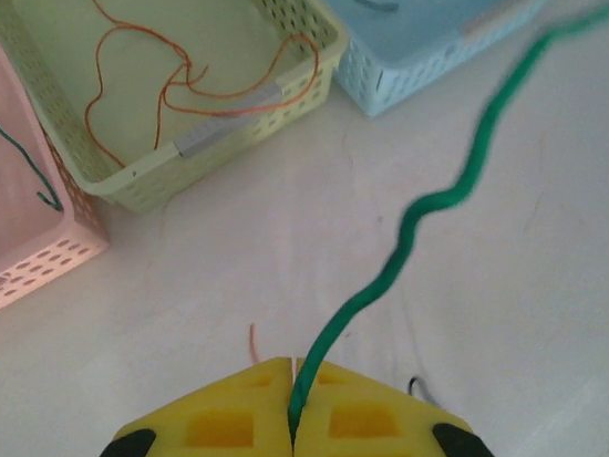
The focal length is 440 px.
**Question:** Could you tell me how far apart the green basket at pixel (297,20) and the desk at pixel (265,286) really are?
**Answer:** 21.4 cm.

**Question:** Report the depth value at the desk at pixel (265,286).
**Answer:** 33.5 cm.

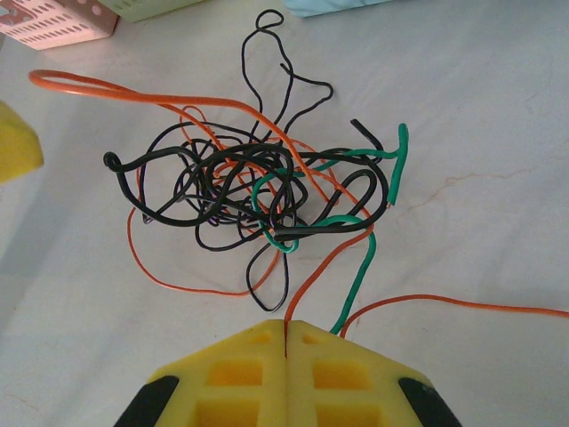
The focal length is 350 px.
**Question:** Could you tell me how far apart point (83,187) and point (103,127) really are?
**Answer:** 5.9 cm.

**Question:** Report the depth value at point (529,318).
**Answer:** 12.7 cm.

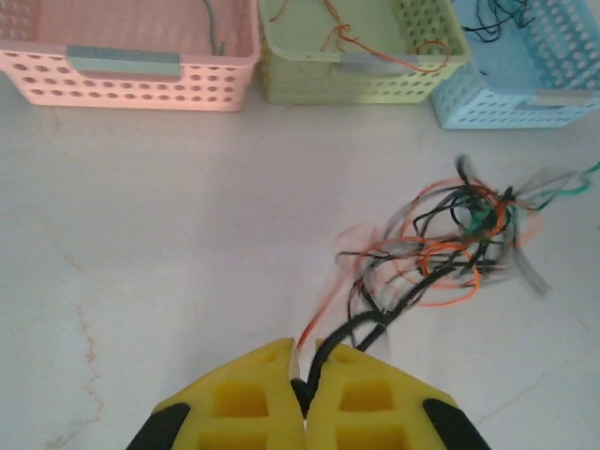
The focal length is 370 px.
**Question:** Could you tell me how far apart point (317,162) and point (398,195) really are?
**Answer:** 9.4 cm.

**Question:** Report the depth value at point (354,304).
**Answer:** 33.9 cm.

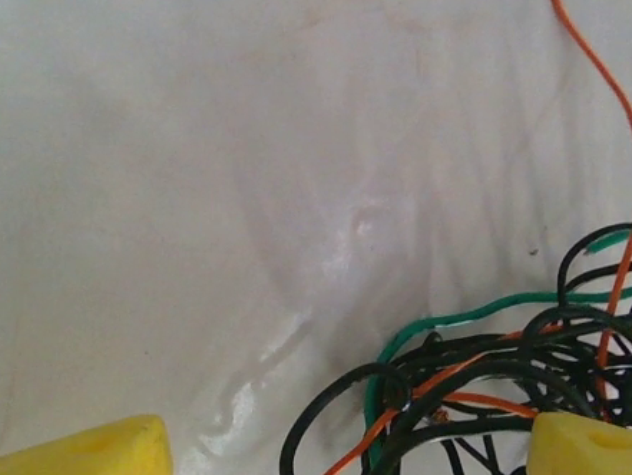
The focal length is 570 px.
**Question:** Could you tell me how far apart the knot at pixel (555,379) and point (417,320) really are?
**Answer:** 3.7 cm.

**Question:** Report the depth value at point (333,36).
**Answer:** 12.3 cm.

